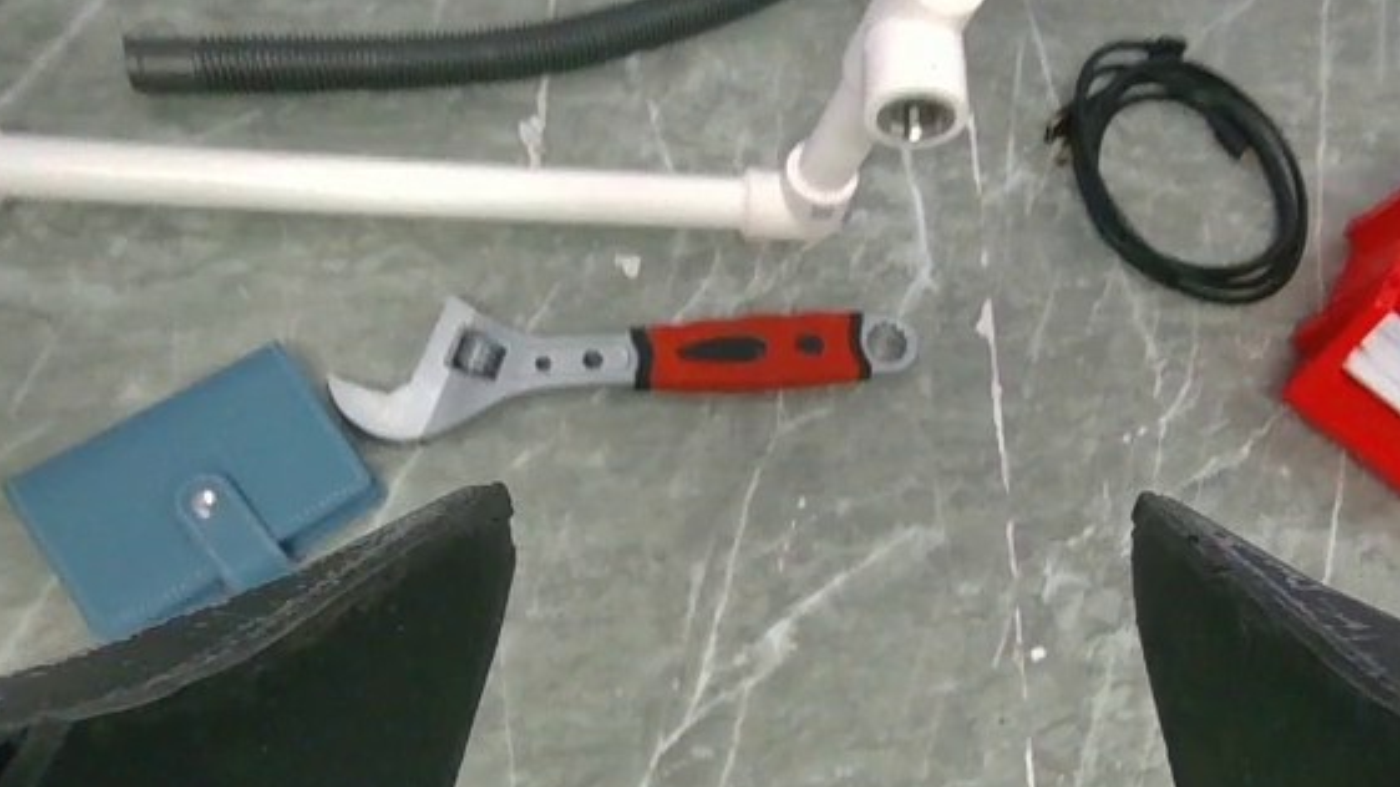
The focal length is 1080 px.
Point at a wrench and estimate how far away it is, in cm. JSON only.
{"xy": [788, 352], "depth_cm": 49.0}
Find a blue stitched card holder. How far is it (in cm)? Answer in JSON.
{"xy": [178, 509], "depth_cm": 39.5}
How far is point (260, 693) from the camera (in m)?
0.087
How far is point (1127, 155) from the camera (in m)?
0.610
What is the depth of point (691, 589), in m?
0.457
